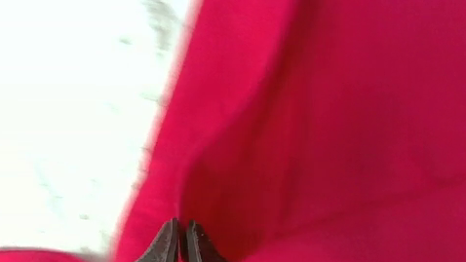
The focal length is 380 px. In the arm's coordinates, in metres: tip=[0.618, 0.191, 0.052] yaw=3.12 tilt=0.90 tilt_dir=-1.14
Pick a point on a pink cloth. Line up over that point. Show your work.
Pink cloth: at (329, 140)
Spot straight below the gripper: (182, 231)
Error right in the image ≈ 0.049 m
Error up in the image ≈ 0.035 m
Image right, in the arm's axes = (cos(yaw), sin(yaw)) = (cos(3.12), sin(3.12)) = (-1.000, 0.022)
Image up, in the arm's axes = (-sin(yaw), cos(yaw)) = (-0.022, -1.000)
Move = error right × image right + error up × image up = 0.049 × (-1.000, 0.022) + 0.035 × (-0.022, -1.000) = (-0.050, -0.034) m
New position = tip + move = (0.618, 0.191) + (-0.050, -0.034) = (0.568, 0.157) m
Distance to move = √((-0.050)² + (-0.034)²) = 0.060 m
Lined up to begin with (within 0.02 m)? 0.060 ≥ 0.02, so no
